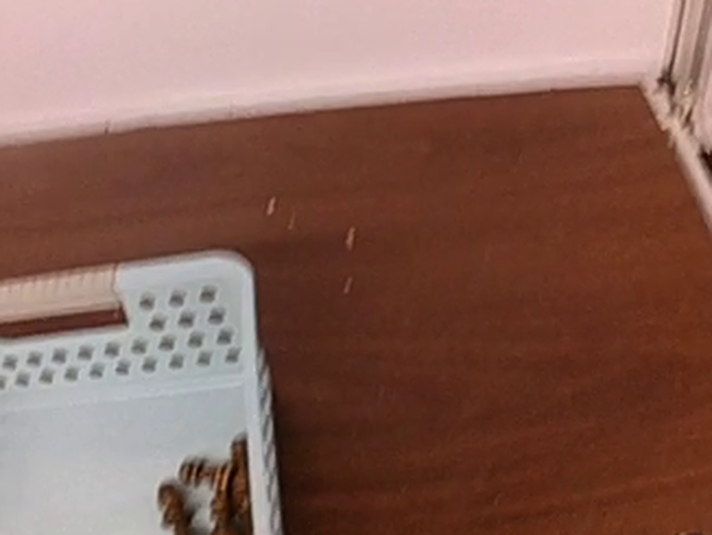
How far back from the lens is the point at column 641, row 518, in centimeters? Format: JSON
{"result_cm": 31.3}

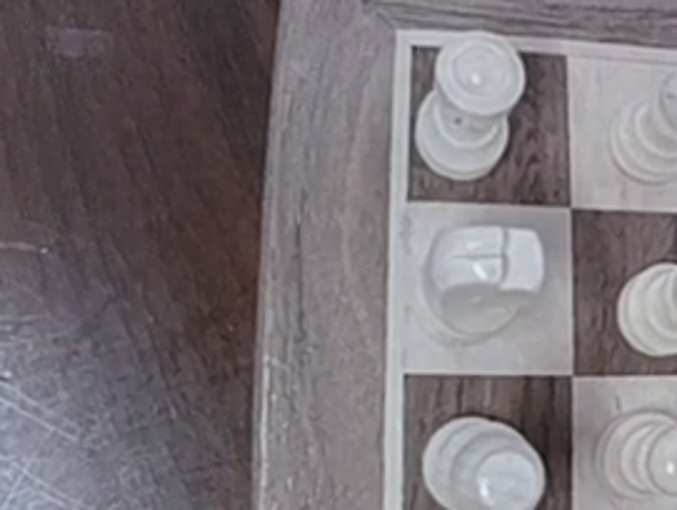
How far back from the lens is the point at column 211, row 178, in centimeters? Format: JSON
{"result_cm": 17.8}

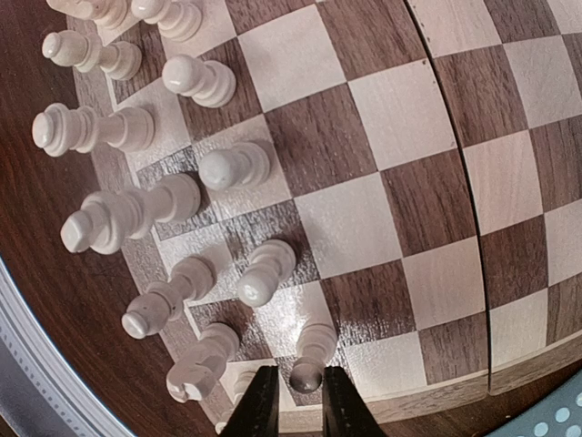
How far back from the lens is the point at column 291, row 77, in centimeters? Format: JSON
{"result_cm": 9.5}

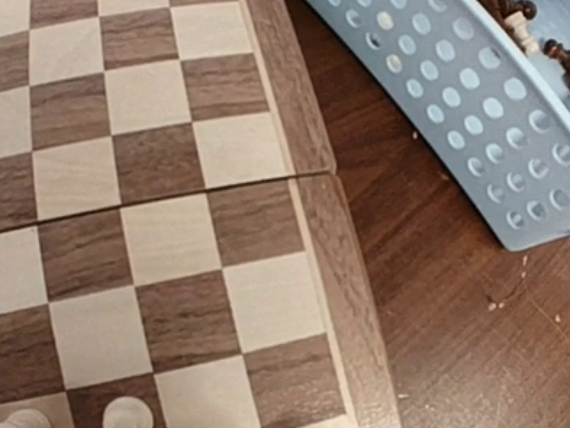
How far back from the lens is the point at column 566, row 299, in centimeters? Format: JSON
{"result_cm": 22.6}

